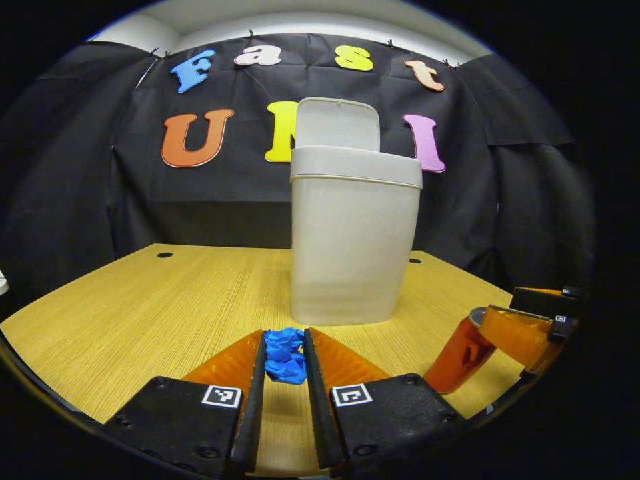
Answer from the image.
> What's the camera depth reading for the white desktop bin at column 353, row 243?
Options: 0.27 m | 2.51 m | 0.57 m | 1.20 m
0.27 m
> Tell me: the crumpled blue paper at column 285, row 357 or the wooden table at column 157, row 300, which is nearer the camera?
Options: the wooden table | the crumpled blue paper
the crumpled blue paper
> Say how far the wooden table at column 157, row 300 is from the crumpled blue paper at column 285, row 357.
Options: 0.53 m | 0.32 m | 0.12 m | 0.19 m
0.32 m
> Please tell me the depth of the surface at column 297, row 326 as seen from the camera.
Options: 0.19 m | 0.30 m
0.30 m
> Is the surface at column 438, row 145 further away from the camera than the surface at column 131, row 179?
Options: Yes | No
Yes
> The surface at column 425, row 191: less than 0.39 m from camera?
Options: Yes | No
No
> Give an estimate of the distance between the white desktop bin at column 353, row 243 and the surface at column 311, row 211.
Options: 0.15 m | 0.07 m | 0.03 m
0.07 m
